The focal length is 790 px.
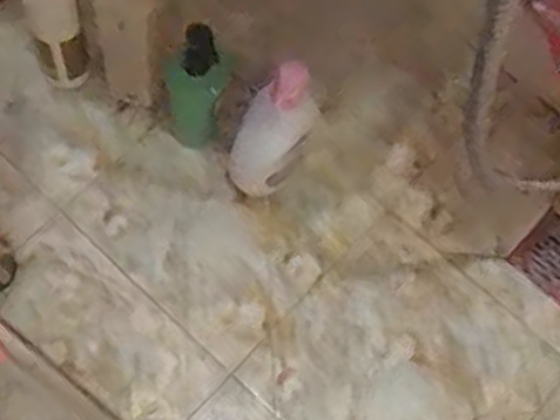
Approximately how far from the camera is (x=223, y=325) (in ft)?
3.172

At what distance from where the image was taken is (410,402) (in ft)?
3.153

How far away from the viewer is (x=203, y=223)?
3.278 feet

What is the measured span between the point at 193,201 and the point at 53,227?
0.587 ft

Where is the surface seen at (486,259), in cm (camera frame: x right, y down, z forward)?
(26.2, 6.5, 104.1)

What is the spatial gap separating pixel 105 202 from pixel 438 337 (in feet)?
1.478

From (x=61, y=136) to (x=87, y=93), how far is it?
0.066 metres

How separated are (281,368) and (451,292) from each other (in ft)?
0.792

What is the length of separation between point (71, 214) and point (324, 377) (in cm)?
37.5

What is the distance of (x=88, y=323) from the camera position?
0.940 meters

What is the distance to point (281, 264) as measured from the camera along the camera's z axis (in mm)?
996

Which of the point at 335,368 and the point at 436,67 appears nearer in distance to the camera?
the point at 335,368

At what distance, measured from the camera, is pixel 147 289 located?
96.6 cm

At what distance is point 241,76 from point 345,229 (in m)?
0.267

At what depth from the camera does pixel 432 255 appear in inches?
41.24

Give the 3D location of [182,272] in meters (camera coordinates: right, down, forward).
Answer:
(-0.124, 0.079, 0.979)

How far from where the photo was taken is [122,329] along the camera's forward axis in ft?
3.097

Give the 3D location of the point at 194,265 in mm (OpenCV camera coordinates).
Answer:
(-110, 71, 984)

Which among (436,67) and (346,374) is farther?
(436,67)

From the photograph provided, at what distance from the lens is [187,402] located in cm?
92.6
